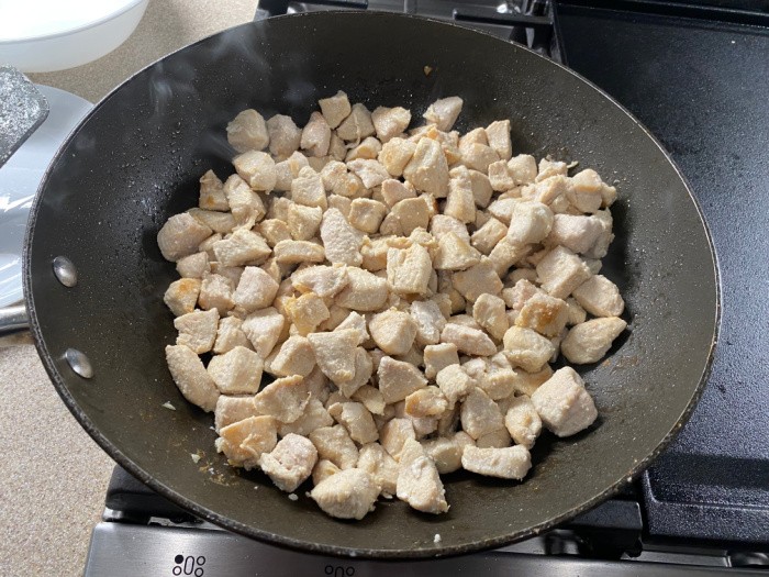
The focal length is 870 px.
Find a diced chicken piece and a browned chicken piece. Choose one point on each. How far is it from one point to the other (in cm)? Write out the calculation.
Diced chicken piece: at (420, 480), depth ≈ 37.5 cm
Browned chicken piece: at (191, 377), depth ≈ 40.8 cm
Difference in the image plane ≈ 11.3 cm
Depth difference = 40.8 − 37.5 = 3.3 cm
Straight-line distance = √(difference in the image plane² + depth difference²) = √(11.3² + 3.3²) = 11.8 cm
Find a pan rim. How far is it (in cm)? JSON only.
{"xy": [342, 548], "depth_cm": 32.9}
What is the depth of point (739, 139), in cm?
54.1
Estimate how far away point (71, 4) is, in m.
0.562
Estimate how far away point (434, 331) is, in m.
0.433
